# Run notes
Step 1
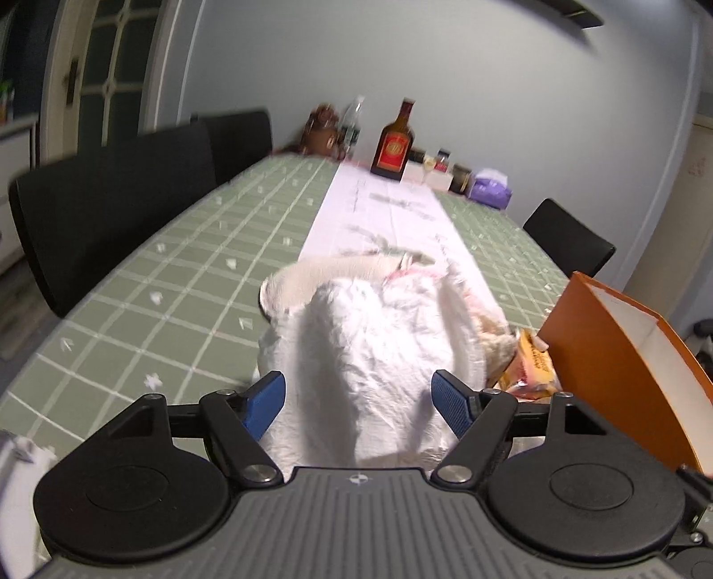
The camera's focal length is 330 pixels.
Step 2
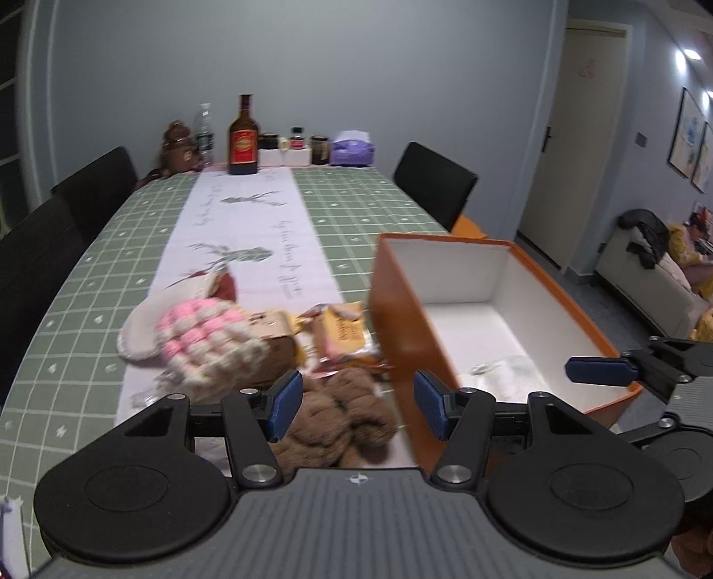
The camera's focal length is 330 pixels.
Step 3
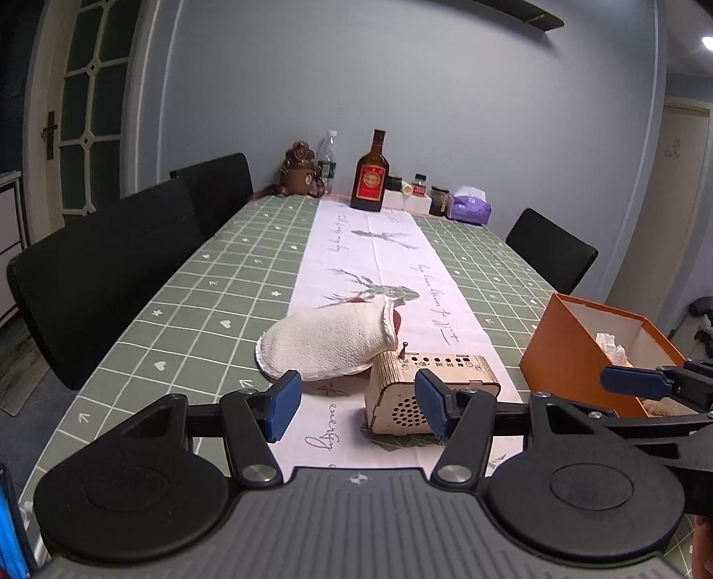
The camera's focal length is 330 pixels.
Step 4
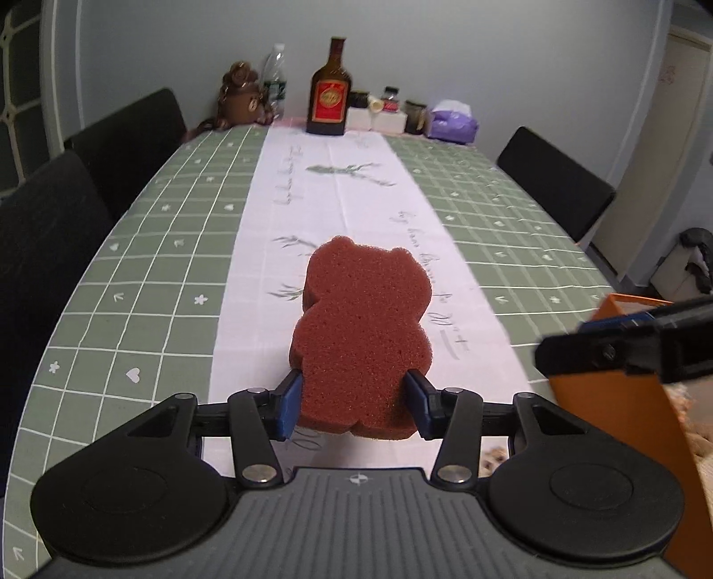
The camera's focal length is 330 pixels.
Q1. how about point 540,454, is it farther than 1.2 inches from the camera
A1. Yep.

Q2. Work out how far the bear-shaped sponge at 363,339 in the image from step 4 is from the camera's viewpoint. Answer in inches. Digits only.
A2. 6.2

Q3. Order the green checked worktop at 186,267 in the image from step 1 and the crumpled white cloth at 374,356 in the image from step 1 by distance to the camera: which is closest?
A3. crumpled white cloth

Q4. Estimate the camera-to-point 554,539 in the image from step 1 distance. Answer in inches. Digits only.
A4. 1.4

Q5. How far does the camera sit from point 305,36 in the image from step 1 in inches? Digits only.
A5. 33.0

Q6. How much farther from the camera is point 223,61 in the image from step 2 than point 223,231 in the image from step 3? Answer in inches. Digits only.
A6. 6.8

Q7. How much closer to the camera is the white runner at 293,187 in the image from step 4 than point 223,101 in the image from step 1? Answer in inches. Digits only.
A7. 17.6

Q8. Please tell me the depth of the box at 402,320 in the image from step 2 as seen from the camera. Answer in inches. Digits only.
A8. 13.2

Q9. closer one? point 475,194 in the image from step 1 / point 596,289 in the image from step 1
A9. point 596,289 in the image from step 1

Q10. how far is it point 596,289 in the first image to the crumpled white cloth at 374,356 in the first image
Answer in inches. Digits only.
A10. 14.2

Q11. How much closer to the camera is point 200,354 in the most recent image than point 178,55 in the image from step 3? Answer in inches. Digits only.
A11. 22.2

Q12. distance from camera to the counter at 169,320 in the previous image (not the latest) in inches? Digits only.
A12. 14.7

